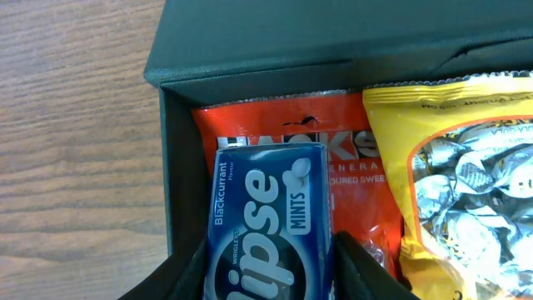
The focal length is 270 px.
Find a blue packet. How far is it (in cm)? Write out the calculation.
Location: (269, 230)
Opposite edges: (209, 221), (330, 221)
Size in the image = 330 - 209 = 121 px
True size ≈ 3.6 cm
Depth = focal length · true size / size in the image = 270 · 3.6 / 121 = 8.0 cm
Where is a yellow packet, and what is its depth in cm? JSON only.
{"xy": [452, 125], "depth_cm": 11.0}
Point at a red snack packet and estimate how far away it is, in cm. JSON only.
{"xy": [322, 117], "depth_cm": 13.7}
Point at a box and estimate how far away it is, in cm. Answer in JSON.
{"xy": [241, 49], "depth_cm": 10.3}
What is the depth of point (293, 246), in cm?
7.4
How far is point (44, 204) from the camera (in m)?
0.191
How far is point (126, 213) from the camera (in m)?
0.185
